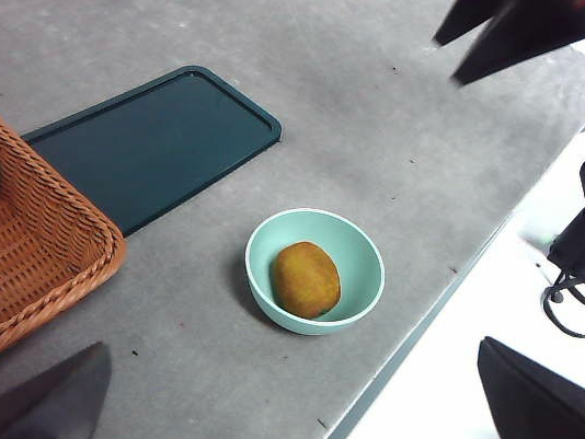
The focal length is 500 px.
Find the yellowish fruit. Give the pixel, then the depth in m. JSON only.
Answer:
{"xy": [306, 279], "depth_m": 0.420}

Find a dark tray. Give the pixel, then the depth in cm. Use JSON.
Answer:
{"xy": [151, 142], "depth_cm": 54.7}

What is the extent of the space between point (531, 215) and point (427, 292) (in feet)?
0.638

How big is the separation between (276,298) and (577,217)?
32.3cm

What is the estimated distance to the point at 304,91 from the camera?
66.6cm

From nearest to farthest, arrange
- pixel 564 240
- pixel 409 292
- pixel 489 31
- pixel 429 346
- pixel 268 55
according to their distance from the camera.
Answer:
pixel 489 31
pixel 429 346
pixel 409 292
pixel 564 240
pixel 268 55

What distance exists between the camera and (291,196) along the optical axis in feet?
1.775

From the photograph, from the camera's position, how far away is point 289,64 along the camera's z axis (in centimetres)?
70.2

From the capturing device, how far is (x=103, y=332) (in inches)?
15.83

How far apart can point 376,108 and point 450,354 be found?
352mm

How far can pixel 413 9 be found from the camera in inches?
34.57

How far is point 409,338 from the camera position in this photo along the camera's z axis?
0.455 meters

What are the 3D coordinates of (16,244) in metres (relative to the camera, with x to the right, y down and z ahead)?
(-0.234, 0.022, 0.426)

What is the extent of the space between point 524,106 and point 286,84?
360 mm

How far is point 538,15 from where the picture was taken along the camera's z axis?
0.283 m

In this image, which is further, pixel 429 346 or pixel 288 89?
pixel 288 89

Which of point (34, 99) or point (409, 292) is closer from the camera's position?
point (409, 292)

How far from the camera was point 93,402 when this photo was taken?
0.366 ft

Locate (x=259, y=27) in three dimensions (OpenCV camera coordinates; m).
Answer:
(-0.049, -0.284, 0.747)
